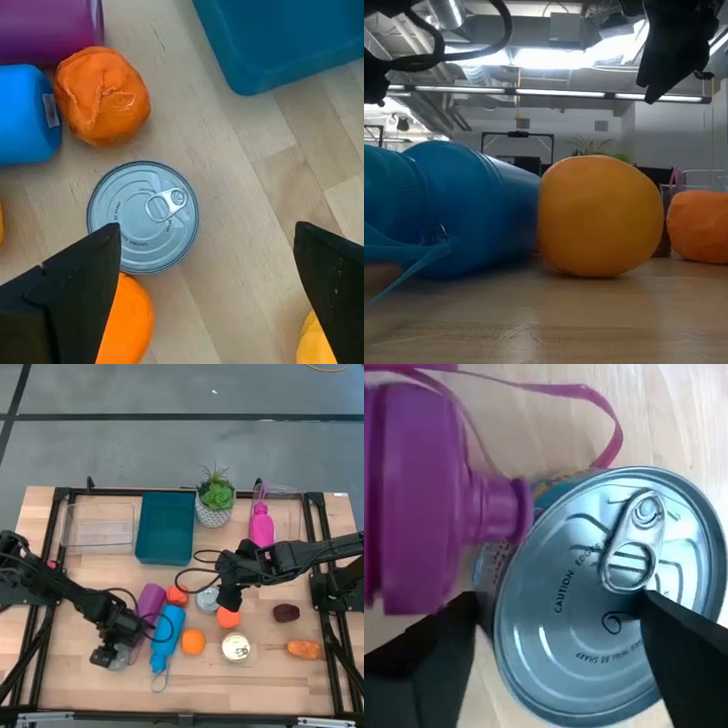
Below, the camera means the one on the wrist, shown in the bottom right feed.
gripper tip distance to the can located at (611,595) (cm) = 2.1
